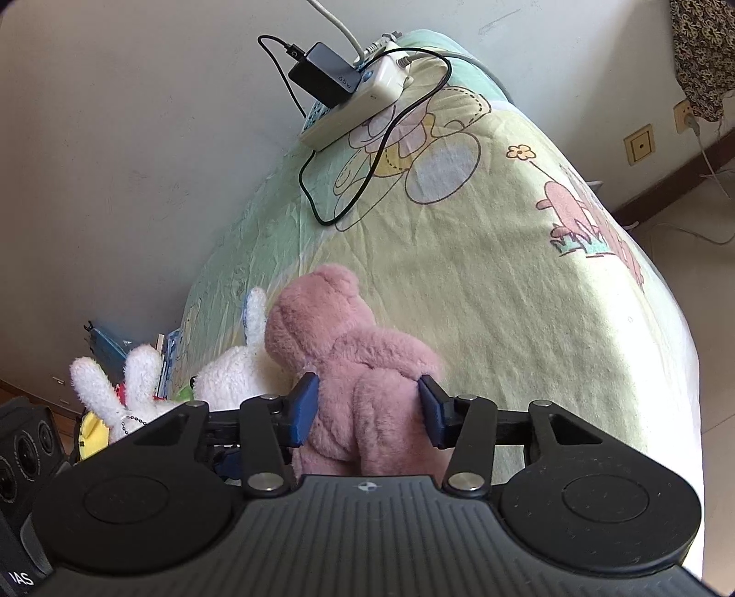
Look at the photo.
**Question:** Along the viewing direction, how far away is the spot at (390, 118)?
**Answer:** The spot at (390, 118) sits about 30.7 cm away.

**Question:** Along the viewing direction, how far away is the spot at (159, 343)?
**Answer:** The spot at (159, 343) sits about 77.9 cm away.

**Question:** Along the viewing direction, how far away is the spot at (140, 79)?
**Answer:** The spot at (140, 79) sits about 37.4 cm away.

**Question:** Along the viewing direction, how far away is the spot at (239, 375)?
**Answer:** The spot at (239, 375) sits about 21.7 cm away.

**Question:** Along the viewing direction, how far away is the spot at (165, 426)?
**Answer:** The spot at (165, 426) sits about 7.2 cm away.

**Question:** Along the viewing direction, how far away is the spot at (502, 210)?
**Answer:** The spot at (502, 210) sits about 17.1 cm away.

